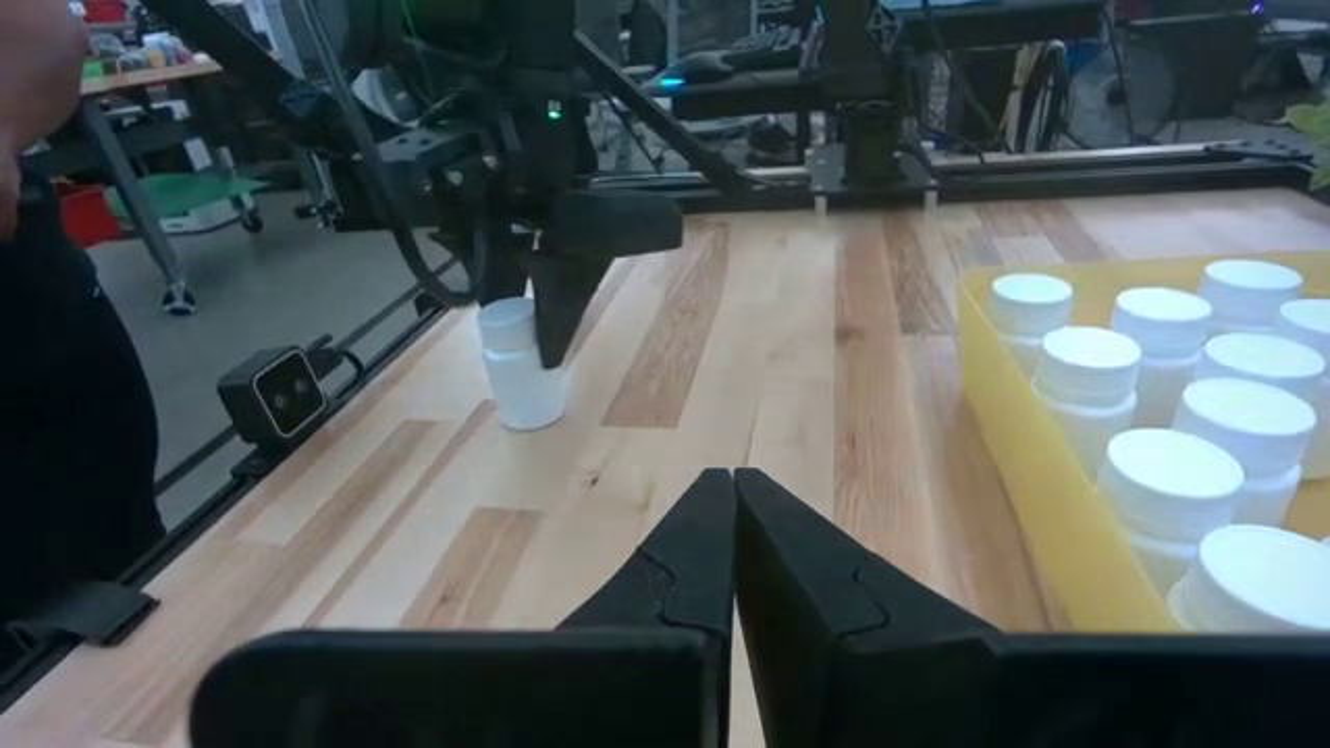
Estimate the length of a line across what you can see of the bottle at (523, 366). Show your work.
Physical size: about 7.7 cm
Edges: (505, 301), (541, 427)
Size in the image = sqrt((541 - 505)^2 + (427 - 301)^2) = 131 px
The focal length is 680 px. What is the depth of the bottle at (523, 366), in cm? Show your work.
Depth = focal length * physical size / size in the image = 680 * 7.7 / 131 = 40.0 cm
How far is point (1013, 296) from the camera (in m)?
0.323
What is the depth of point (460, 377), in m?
0.468
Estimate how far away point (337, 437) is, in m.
0.416
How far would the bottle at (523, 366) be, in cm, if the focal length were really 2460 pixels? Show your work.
Depth = focal length * physical size / size in the image = 2460 * 7.7 / 131 = 144.6 cm
